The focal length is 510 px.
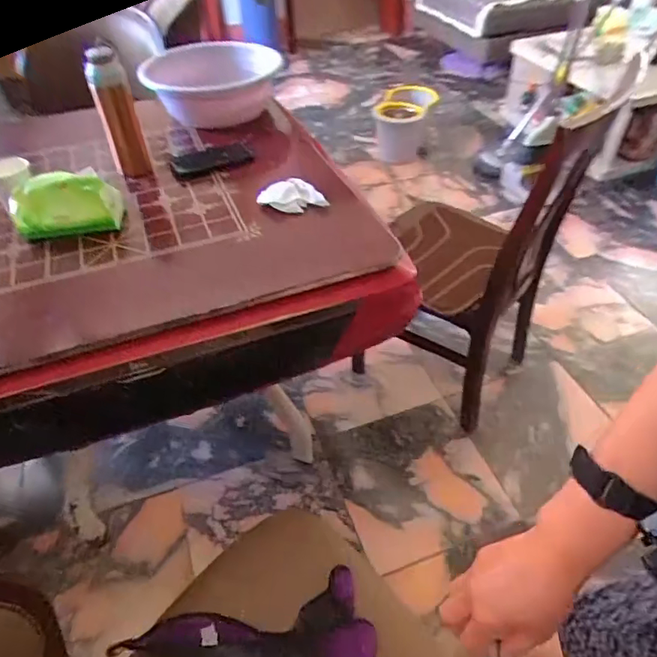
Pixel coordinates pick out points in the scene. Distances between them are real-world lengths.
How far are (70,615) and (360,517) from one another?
0.715 m

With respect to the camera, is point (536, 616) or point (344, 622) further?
point (344, 622)

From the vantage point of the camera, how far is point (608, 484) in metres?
0.391

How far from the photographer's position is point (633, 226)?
2.457 metres

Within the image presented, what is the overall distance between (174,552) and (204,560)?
0.263ft

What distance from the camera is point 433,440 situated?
1.526 metres

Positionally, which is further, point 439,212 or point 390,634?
point 439,212

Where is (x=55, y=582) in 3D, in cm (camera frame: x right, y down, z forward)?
(-67.5, 62.7, 125.7)

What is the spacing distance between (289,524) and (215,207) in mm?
582

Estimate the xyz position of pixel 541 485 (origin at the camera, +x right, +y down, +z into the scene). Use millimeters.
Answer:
(584, 430, 1394)

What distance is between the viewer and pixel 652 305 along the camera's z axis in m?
1.983

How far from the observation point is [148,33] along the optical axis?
1.477 m

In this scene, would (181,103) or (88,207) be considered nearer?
(88,207)

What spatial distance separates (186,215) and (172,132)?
1.094 ft

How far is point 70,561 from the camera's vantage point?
127.5cm

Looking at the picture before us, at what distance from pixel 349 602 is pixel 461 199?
2.435 metres

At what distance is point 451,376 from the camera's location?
173.6cm

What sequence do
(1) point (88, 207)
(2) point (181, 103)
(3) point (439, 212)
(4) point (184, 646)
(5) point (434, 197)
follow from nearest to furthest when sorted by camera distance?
(4) point (184, 646) → (1) point (88, 207) → (2) point (181, 103) → (3) point (439, 212) → (5) point (434, 197)

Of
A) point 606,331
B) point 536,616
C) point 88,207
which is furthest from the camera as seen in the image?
point 606,331

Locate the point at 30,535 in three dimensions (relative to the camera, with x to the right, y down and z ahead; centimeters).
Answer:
(-78.0, 54.3, 133.3)

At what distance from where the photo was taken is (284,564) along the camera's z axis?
32.27 inches

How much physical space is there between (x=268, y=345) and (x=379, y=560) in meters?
0.735

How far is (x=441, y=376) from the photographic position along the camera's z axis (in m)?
1.739
